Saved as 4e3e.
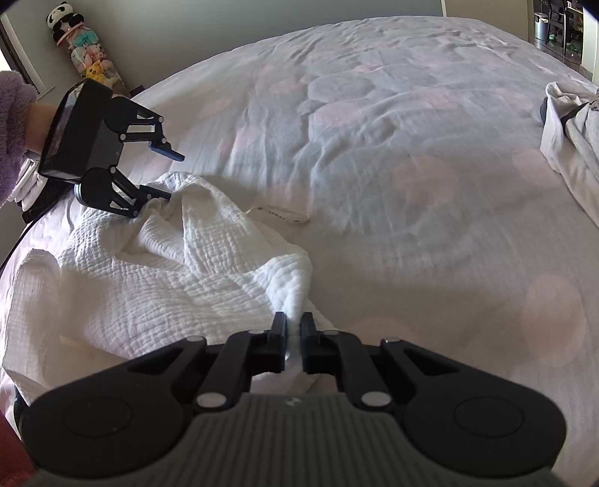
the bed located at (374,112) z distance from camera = 34.0cm
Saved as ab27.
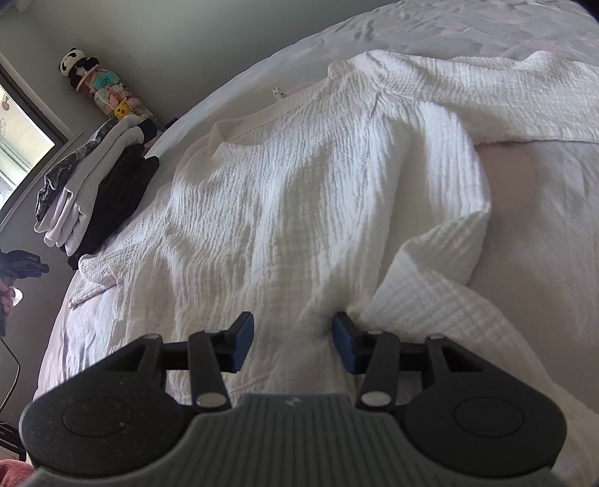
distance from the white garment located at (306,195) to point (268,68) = 69.8cm
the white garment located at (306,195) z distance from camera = 23.2cm
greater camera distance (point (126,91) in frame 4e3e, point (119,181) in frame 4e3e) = point (126,91) in frame 4e3e
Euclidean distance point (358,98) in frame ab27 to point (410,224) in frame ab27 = 21.5cm
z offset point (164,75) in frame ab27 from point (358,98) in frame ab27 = 127.8cm
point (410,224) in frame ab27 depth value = 15.6cm
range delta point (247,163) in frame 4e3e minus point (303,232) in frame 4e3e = 9.3cm
